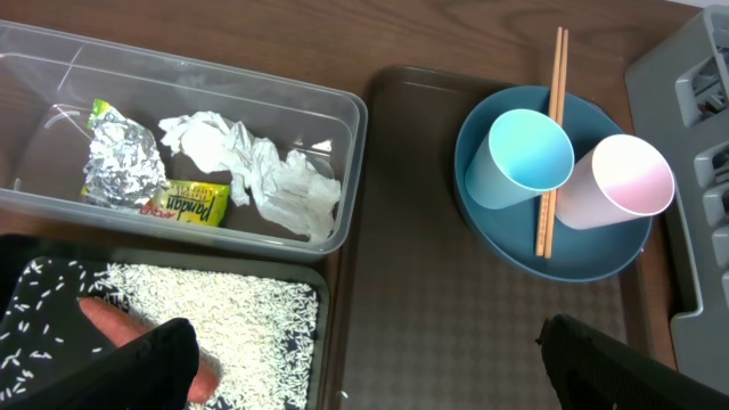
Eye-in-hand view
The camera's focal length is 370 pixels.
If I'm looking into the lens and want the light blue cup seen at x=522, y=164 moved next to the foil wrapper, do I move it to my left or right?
Right.
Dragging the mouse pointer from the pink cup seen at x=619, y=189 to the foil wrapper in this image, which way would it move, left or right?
Left.
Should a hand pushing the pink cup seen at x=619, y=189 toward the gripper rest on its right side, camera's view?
Yes.
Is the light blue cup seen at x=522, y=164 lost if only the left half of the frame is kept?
Yes.
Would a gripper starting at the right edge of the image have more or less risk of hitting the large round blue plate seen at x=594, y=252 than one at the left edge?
More.
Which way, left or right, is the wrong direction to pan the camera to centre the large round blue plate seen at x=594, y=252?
Left.
